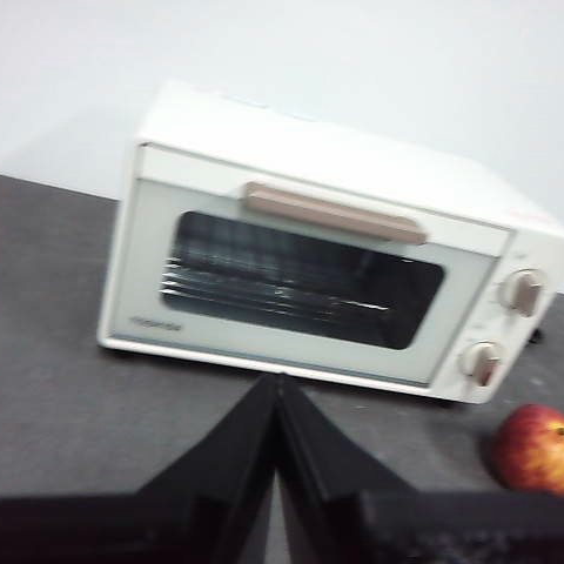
- Is the apple further left than the gripper is? Yes or no?
- No
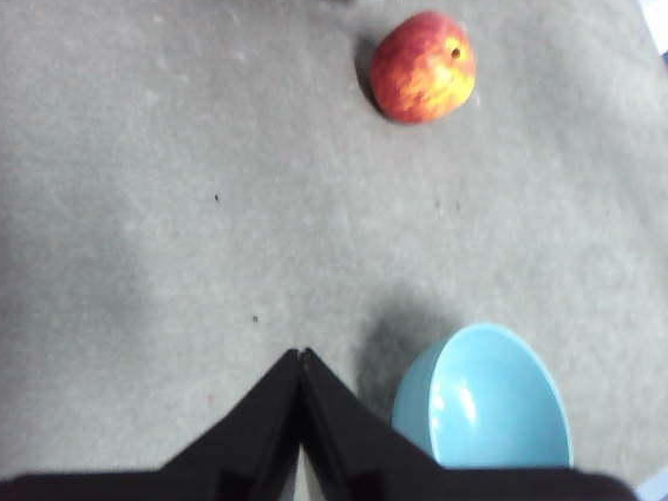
- Is the apple further left than the gripper is? Yes or no?
- No
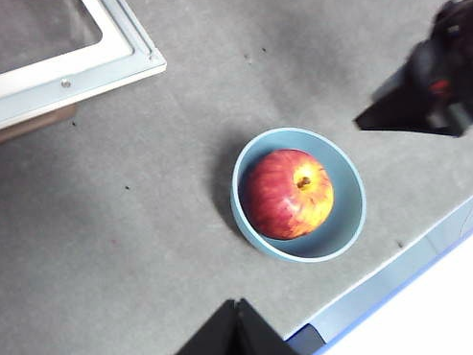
- Is the apple further left than the gripper is? Yes or no?
- No
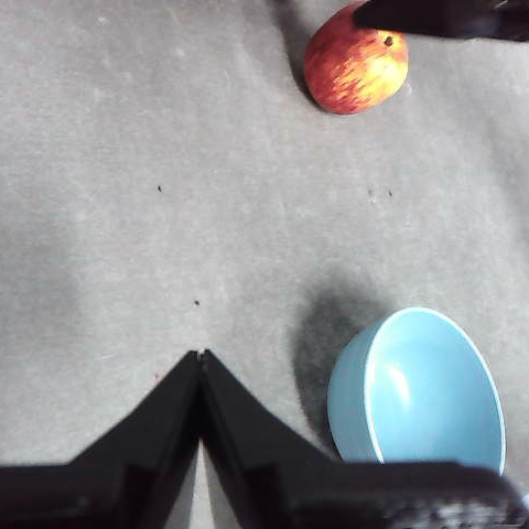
- Is the apple further left than the gripper is? Yes or no?
- No
